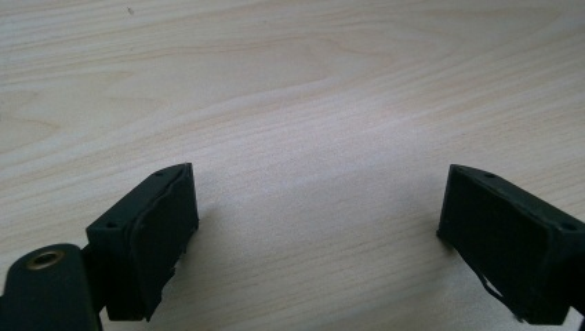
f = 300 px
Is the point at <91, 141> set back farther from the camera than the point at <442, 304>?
Yes.

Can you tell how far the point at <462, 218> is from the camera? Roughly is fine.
That's 77mm.

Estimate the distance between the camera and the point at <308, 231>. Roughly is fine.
Its depth is about 102mm.

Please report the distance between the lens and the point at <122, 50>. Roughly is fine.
Its depth is about 142mm.

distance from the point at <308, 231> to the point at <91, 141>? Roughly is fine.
Roughly 93mm in a straight line.

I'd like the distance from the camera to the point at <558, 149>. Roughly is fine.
Roughly 116mm from the viewpoint.

